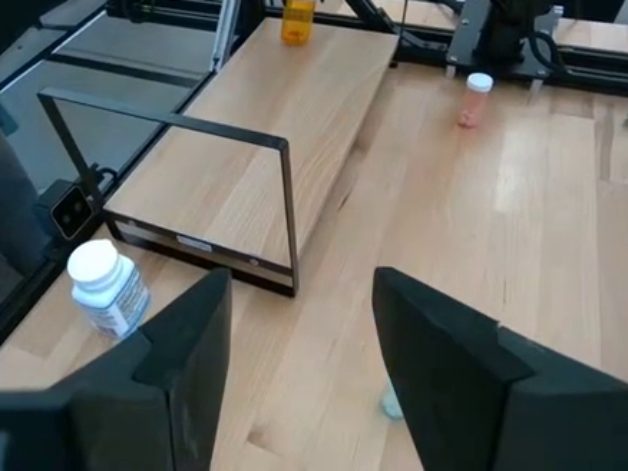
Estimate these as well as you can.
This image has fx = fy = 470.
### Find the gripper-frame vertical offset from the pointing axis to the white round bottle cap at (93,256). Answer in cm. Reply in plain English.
Move the gripper 10.6 cm down.

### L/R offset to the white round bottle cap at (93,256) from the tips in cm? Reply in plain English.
Roughly 14.6 cm left.

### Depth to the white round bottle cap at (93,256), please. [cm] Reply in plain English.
Its depth is about 36.3 cm.

